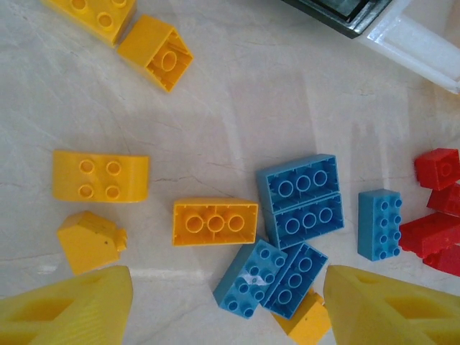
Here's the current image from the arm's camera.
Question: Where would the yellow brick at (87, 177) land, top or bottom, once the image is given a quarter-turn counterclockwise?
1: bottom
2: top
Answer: 1

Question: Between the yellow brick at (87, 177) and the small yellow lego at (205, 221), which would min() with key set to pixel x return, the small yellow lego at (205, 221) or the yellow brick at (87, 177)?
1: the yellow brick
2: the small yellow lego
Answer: 1

